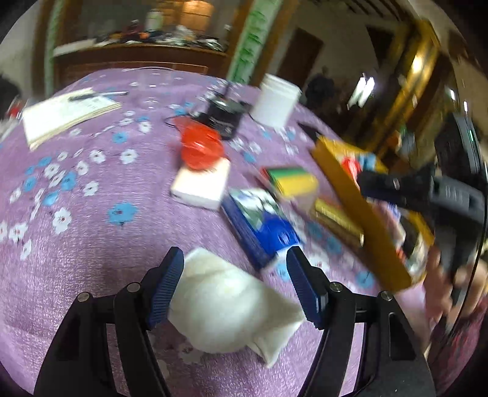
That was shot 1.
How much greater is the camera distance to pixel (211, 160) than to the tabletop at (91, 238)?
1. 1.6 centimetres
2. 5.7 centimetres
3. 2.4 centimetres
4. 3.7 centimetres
2. 5.7 centimetres
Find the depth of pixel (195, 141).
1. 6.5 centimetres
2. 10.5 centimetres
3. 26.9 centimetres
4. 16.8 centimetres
4. 16.8 centimetres
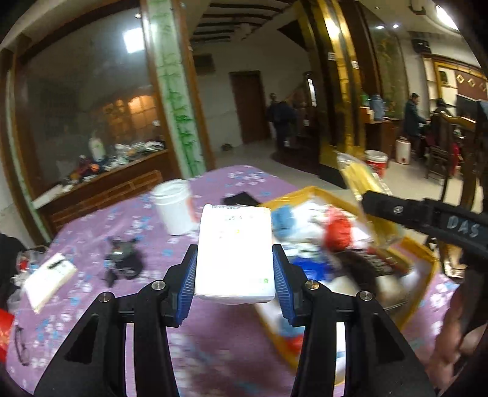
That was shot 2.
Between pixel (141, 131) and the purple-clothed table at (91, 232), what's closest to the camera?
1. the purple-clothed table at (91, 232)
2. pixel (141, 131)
1. the purple-clothed table at (91, 232)
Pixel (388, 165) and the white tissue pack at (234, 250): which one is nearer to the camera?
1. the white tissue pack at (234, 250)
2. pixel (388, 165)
1. the white tissue pack at (234, 250)
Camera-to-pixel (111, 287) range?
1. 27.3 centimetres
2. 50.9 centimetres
1. 27.3 centimetres
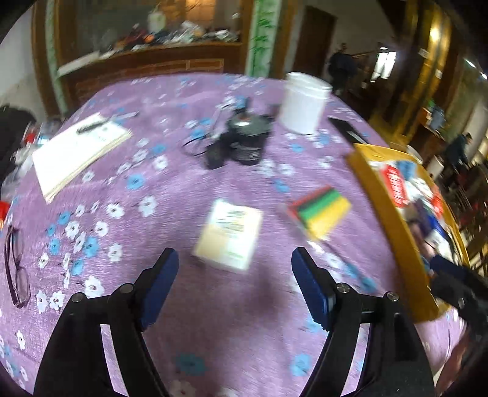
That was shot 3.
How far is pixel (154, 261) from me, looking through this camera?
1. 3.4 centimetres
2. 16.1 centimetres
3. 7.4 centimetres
2. 16.1 centimetres
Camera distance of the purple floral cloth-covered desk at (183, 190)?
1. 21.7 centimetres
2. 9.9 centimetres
1. 21.7 centimetres
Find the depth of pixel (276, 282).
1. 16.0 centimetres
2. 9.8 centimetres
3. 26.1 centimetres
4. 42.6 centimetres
1. 16.0 centimetres
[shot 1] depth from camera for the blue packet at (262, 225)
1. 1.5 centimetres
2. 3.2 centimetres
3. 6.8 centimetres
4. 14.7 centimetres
4. 14.7 centimetres
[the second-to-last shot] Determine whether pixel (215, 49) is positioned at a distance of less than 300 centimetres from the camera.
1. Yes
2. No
2. No
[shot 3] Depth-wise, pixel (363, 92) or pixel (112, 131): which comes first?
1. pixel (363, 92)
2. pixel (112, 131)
2. pixel (112, 131)
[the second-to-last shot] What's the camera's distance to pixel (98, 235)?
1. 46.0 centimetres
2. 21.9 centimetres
1. 46.0 centimetres
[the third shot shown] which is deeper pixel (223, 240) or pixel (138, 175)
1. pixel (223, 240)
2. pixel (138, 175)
2. pixel (138, 175)
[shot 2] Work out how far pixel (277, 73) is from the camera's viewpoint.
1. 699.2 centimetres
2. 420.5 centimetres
2. 420.5 centimetres
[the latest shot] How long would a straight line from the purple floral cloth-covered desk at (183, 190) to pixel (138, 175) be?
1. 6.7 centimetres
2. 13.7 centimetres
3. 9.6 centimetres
1. 6.7 centimetres
